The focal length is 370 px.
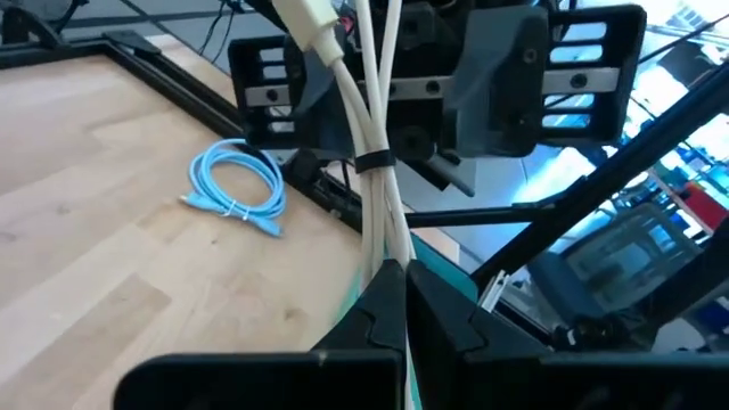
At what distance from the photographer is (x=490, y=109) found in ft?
0.503

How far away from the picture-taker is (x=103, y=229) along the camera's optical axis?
392mm

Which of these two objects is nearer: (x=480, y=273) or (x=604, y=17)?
(x=604, y=17)

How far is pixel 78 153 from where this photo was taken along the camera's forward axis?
437 mm

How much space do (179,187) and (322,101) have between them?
429 millimetres

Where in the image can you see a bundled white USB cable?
[370,125]

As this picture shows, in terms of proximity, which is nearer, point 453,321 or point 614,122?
point 453,321

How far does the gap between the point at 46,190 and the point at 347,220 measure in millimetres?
398

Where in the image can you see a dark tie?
(374, 160)

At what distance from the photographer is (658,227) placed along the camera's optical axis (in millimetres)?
2614

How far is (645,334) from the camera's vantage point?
0.614 metres

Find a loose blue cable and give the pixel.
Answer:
(238, 187)

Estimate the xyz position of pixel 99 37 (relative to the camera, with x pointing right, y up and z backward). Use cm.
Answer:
(-42.6, 27.3, -58.1)

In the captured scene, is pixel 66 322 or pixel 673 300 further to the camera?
pixel 673 300

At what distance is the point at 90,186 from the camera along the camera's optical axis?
0.418m

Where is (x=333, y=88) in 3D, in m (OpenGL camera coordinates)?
(-0.012, 0.044, -0.133)

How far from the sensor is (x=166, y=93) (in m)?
0.598

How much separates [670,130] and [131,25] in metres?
2.890

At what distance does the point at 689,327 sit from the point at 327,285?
401.0cm

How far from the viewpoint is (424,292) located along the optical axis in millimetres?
83
